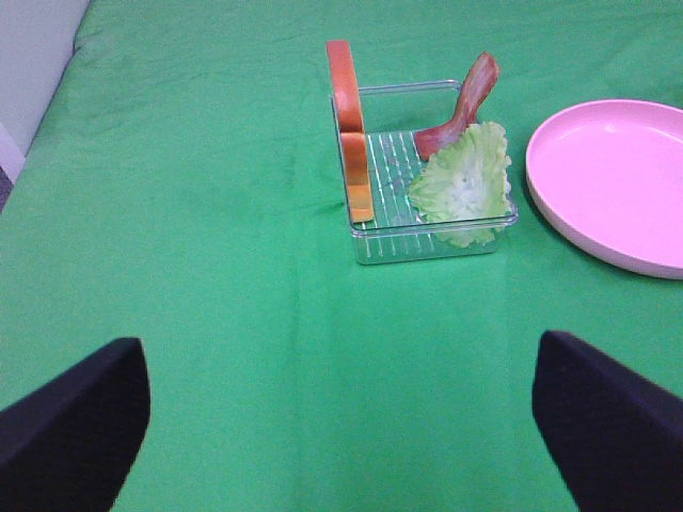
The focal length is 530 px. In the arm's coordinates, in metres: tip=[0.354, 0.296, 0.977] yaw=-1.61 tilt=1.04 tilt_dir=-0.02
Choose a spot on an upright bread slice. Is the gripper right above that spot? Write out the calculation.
Upright bread slice: pixel (347, 128)
Going straight down, the gripper lands: below the image
Gap right in the image ≈ 0.006 m
Gap up in the image ≈ 0.258 m
Image right, in the arm's axes = (cos(yaw), sin(yaw)) = (cos(-1.61), sin(-1.61)) = (-0.039, -0.999)
Image up, in the arm's axes = (-sin(yaw), cos(yaw)) = (0.999, -0.039)
Move = gap right · image right + gap up · image up = 0.006 · (-0.039, -0.999) + 0.258 · (0.999, -0.039) = (0.258, -0.016) m
Target = tip + move = (0.354, 0.296) + (0.258, -0.016) = (0.612, 0.280) m
Distance to move = √(0.258² + (-0.016)²) = 0.258 m
Lined up (within 0.02 m)? 0.258 ≥ 0.02, so no
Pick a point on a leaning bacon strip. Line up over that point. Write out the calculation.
Leaning bacon strip: pixel (464, 107)
Going straight down, the gripper lands: below the image
Gap right in the image ≈ 0.118 m
Gap up in the image ≈ 0.355 m
Image right, in the arm's axes = (cos(yaw), sin(yaw)) = (cos(-1.61), sin(-1.61)) = (-0.039, -0.999)
Image up, in the arm's axes = (-sin(yaw), cos(yaw)) = (0.999, -0.039)
Move = gap right · image right + gap up · image up = 0.118 · (-0.039, -0.999) + 0.355 · (0.999, -0.039) = (0.350, -0.132) m
Target = tip + move = (0.354, 0.296) + (0.350, -0.132) = (0.704, 0.164) m
Distance to move = √(0.350² + (-0.132)²) = 0.374 m
Already lined up (within 0.02 m)? 0.374 ≥ 0.02, so no
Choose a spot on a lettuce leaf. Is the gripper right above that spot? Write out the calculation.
Lettuce leaf: pixel (464, 185)
Going straight down, the gripper lands: below the image
Gap right in the image ≈ 0.112 m
Gap up in the image ≈ 0.281 m
Image right, in the arm's axes = (cos(yaw), sin(yaw)) = (cos(-1.61), sin(-1.61)) = (-0.039, -0.999)
Image up, in the arm's axes = (-sin(yaw), cos(yaw)) = (0.999, -0.039)
Move = gap right · image right + gap up · image up = 0.112 · (-0.039, -0.999) + 0.281 · (0.999, -0.039) = (0.276, -0.123) m
Target = tip + move = (0.354, 0.296) + (0.276, -0.123) = (0.630, 0.173) m
Distance to move = √(0.276² + (-0.123)²) = 0.302 m
Lined up (within 0.02 m)? 0.302 ≥ 0.02, so no
